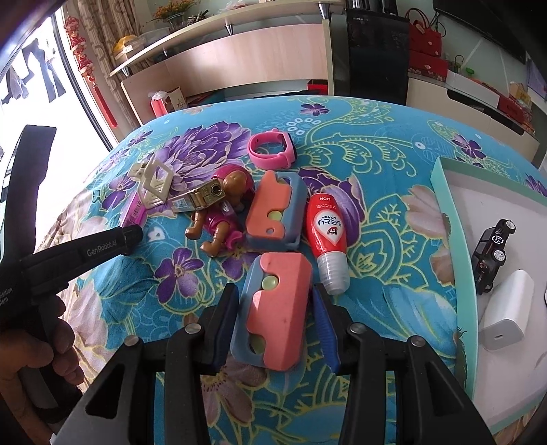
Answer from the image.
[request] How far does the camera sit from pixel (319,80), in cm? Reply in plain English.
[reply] The camera is separated from pixel (319,80) by 106.7 cm.
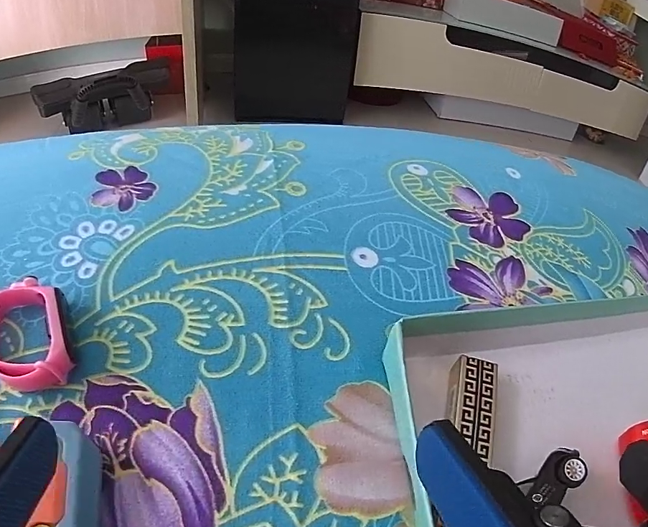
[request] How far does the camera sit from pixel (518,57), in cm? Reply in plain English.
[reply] The camera is separated from pixel (518,57) by 121.3 cm.
